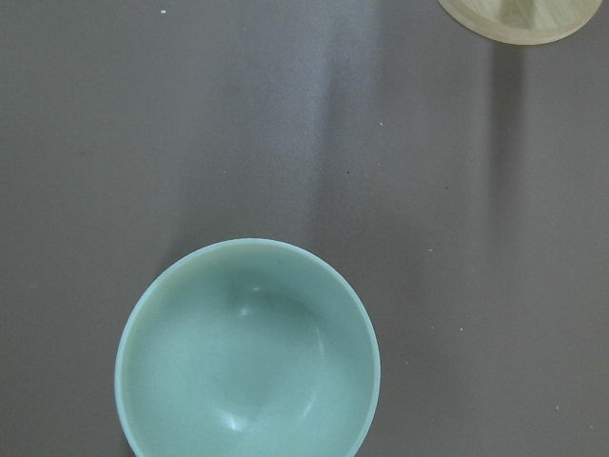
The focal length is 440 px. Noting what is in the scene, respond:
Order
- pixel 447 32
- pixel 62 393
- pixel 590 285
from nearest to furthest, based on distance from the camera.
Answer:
pixel 62 393, pixel 590 285, pixel 447 32

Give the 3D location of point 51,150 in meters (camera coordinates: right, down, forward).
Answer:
(-0.174, -0.052, 0.301)

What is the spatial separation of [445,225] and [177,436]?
213mm

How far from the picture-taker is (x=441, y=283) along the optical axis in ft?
0.968

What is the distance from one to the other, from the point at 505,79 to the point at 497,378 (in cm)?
21.4

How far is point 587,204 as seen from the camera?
1.021 ft

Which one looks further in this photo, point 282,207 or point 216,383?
point 282,207

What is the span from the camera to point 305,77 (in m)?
0.321

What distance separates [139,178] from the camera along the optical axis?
300 millimetres

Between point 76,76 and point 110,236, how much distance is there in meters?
0.120

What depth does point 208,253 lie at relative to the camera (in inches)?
9.40

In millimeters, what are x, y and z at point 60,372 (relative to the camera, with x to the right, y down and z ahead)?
(-152, 90, 272)

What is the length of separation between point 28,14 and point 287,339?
301 millimetres

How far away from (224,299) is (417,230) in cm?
13.7

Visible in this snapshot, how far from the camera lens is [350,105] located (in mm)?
318

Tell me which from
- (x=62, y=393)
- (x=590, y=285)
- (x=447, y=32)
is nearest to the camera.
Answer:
(x=62, y=393)

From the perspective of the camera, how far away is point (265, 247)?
0.794ft

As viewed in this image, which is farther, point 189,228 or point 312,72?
point 312,72

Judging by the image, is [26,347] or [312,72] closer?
[26,347]

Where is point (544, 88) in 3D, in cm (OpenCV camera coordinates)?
(17.9, -10.4, 32.9)

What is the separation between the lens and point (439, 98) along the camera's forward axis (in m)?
0.323

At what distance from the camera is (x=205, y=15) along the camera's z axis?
12.90 inches
